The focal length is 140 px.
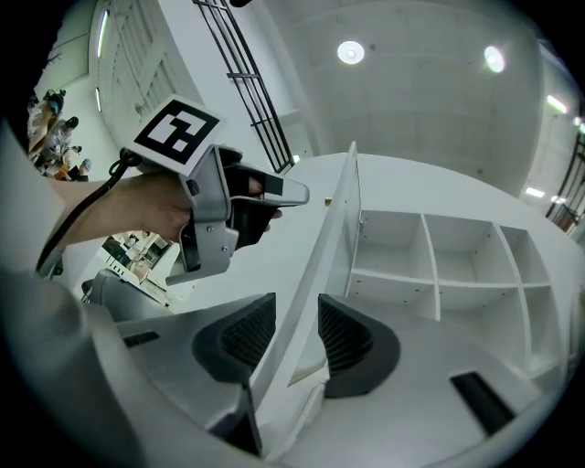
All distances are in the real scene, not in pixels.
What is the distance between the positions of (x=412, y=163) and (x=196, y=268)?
2.036m

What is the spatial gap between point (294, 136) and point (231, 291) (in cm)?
462.7

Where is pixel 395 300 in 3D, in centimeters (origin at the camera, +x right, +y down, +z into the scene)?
(39.5, 27.6, 43.3)

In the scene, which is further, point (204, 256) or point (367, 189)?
point (367, 189)

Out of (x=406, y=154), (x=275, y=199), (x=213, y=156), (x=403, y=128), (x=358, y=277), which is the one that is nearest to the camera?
(x=213, y=156)

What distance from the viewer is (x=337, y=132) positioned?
3988 mm

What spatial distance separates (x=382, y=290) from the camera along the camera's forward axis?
41.5 cm

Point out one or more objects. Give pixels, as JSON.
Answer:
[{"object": "door", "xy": [334, 228]}]

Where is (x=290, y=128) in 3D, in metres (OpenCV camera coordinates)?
(-0.118, -3.073, 3.637)

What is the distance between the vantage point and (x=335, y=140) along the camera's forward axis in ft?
13.778

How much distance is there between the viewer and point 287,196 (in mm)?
154

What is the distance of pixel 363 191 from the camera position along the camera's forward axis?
1.113 meters

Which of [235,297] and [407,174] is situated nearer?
[235,297]

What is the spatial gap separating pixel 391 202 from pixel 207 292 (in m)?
1.539

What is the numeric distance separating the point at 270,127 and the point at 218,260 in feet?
8.387

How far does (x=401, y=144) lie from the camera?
3.222m

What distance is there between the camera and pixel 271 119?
198.7 centimetres

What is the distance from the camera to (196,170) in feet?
0.342
